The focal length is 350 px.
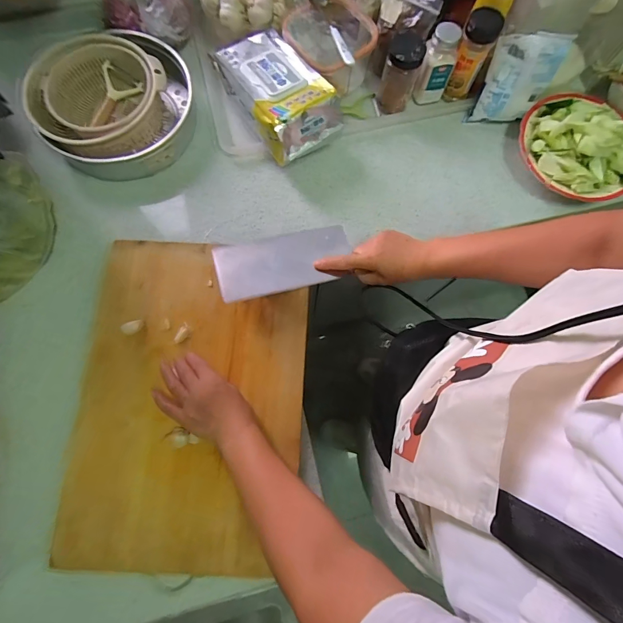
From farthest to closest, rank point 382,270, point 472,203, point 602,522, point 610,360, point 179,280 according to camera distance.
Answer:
point 472,203 → point 179,280 → point 382,270 → point 610,360 → point 602,522

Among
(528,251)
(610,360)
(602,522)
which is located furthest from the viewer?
(528,251)

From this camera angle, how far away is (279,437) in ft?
1.595

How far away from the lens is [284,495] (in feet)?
1.184

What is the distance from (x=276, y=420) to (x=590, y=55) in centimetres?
80.0

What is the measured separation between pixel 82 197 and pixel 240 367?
40.1 cm

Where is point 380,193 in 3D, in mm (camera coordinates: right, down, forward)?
(120, -205, 615)

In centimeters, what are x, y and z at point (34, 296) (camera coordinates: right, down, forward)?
(-43.4, -2.4, 55.1)

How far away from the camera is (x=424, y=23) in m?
0.569

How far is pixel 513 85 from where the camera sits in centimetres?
58.3

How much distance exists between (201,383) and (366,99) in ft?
1.919

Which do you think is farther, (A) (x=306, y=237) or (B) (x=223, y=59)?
(B) (x=223, y=59)

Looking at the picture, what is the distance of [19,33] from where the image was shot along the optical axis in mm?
655

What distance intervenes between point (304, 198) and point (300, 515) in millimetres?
473

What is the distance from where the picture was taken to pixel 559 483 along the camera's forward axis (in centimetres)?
17.9

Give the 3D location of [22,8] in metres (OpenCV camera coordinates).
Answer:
(-0.521, -0.545, 0.634)

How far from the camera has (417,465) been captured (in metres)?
0.263

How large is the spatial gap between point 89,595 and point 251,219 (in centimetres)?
57.9

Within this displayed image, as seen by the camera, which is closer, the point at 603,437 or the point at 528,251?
the point at 603,437

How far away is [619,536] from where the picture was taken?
145mm

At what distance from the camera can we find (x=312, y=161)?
0.620m

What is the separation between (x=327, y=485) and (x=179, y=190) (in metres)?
1.088

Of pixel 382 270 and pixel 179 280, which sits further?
pixel 179 280
